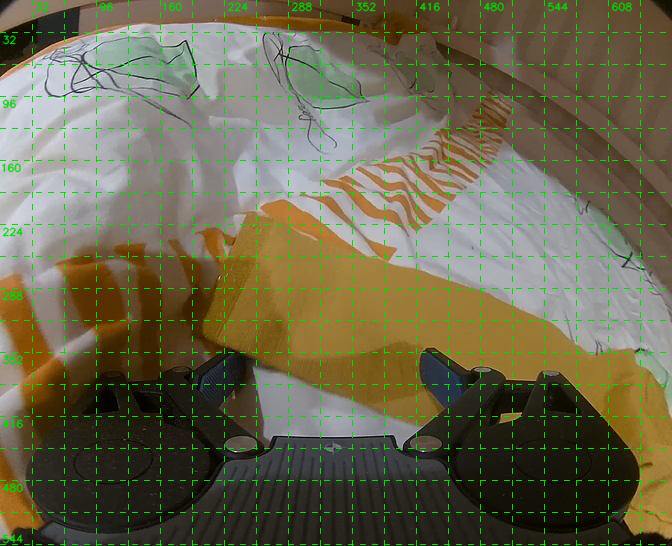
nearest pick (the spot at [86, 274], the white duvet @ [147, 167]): The spot at [86, 274]
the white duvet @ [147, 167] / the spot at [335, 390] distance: 13.6 centimeters
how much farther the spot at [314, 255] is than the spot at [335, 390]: 5.0 centimeters
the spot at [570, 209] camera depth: 44.3 centimeters
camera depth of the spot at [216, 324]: 13.6 centimeters
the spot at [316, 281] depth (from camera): 17.0 centimeters
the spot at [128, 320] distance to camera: 9.7 centimeters
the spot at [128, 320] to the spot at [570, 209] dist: 63.6 centimeters
